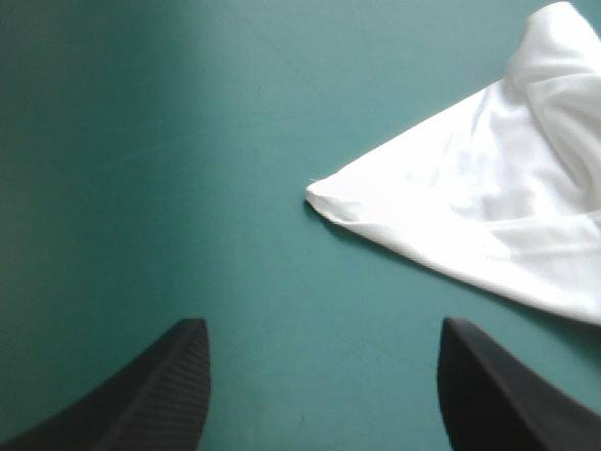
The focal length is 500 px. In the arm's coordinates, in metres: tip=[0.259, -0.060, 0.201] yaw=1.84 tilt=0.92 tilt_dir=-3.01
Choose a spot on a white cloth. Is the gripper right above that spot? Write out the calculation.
White cloth: pixel (516, 193)
Spot straight below the gripper: (281, 440)
Error right in the picture ≈ 0.143 m
Error up in the picture ≈ 0.140 m
Picture right, in the arm's axes = (cos(yaw), sin(yaw)) = (cos(1.84), sin(1.84)) = (-0.266, 0.964)
Picture up, in the arm's axes = (-sin(yaw), cos(yaw)) = (-0.964, -0.266)
Move = error right × picture right + error up × picture up = 0.143 × (-0.266, 0.964) + 0.140 × (-0.964, -0.266) = (-0.173, 0.101) m
New position = tip + move = (0.259, -0.060) + (-0.173, 0.101) = (0.086, 0.041) m
Distance to move = √((-0.173)² + 0.101²) = 0.200 m
Lined up (within 0.02 m)? 0.200 ≥ 0.02, so no
